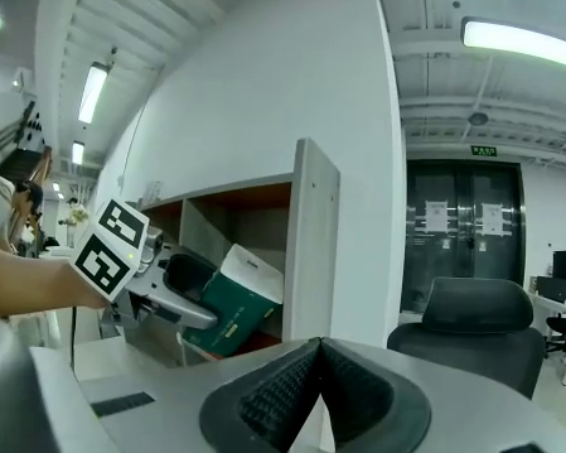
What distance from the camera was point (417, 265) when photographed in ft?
7.537

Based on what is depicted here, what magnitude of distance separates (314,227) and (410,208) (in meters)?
2.912

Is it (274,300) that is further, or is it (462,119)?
(462,119)

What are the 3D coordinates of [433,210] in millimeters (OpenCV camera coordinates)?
(2175, -298, 2267)

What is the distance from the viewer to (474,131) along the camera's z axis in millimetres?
1664

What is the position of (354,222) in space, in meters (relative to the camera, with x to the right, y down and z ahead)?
(0.126, -0.008, 0.321)

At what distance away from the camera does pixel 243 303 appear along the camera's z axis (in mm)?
223

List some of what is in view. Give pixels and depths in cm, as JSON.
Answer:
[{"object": "black office chair", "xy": [469, 331], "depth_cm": 33.2}, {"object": "pack", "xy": [236, 297], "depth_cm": 22.1}]

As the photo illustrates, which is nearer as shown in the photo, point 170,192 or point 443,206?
point 170,192

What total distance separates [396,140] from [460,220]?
2805 millimetres

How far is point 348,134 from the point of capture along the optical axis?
0.352m

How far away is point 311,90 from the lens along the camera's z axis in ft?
1.379

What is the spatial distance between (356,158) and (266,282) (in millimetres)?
273

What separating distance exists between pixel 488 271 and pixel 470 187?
4.213 feet

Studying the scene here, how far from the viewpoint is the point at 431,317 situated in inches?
15.40

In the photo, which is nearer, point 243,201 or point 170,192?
point 243,201

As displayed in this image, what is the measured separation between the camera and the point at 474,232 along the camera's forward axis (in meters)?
1.853

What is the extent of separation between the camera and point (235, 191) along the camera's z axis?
0.305m
